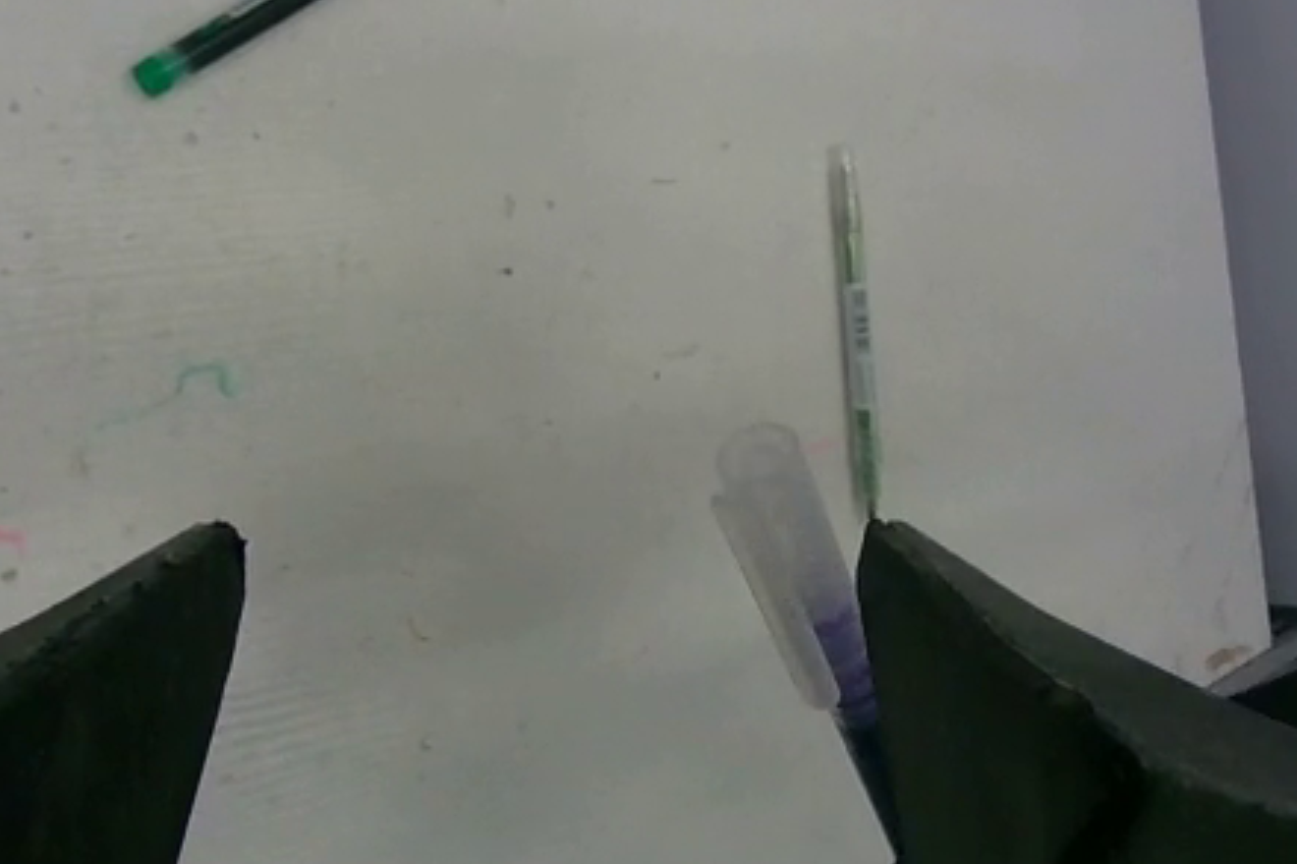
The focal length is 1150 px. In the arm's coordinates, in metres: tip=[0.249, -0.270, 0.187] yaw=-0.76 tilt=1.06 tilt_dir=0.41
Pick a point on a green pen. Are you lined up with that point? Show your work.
Green pen: at (850, 225)
Spot straight below the gripper: (178, 495)
Offset right in the picture ≈ 0.244 m
Offset up in the picture ≈ 0.100 m
Picture right, in the arm's axes = (cos(yaw), sin(yaw)) = (cos(-0.76), sin(-0.76)) = (0.725, -0.689)
Picture up, in the arm's axes = (-sin(yaw), cos(yaw)) = (0.689, 0.725)
Move = offset right × picture right + offset up × picture up = 0.244 × (0.725, -0.689) + 0.100 × (0.689, 0.725) = (0.246, -0.096) m
Goal = tip + move = (0.249, -0.270) + (0.246, -0.096) = (0.495, -0.366) m
Distance to move = √(0.246² + (-0.096)²) = 0.264 m
Lined up (within 0.02 m)? 0.264 ≥ 0.02, so no
